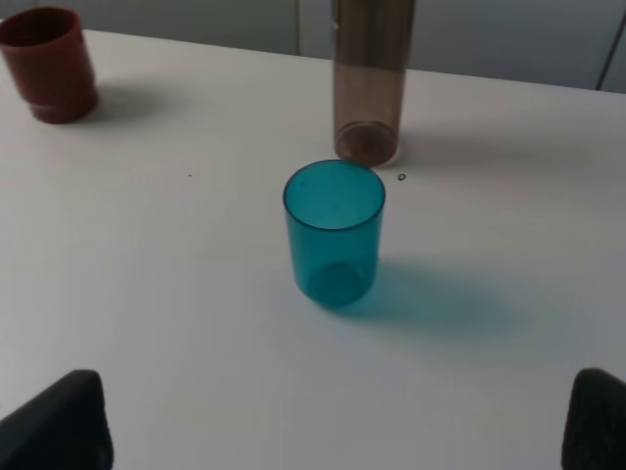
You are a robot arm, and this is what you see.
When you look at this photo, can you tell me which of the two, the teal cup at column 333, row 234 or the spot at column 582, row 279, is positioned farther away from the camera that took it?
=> the spot at column 582, row 279
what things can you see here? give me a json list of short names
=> ["teal cup", "dark red cup", "tall brown see-through container", "table", "black gripper fingers"]
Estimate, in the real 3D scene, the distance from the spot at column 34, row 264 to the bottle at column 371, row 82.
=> 31.5 cm
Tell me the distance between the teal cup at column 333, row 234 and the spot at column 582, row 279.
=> 21.5 cm
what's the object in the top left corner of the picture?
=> a dark red cup
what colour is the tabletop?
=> white
